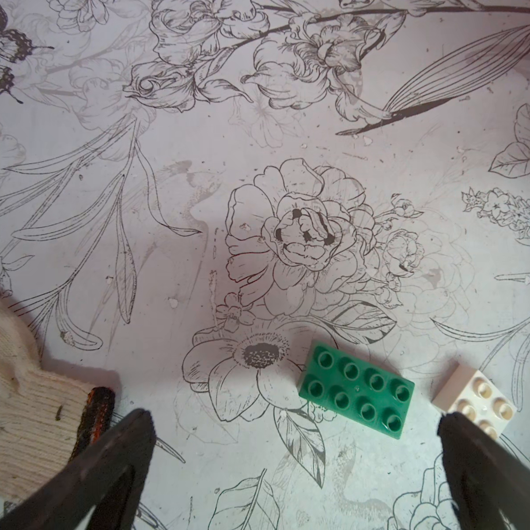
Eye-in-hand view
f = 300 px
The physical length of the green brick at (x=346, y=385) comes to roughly 6 cm.
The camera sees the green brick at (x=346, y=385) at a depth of 18 cm.
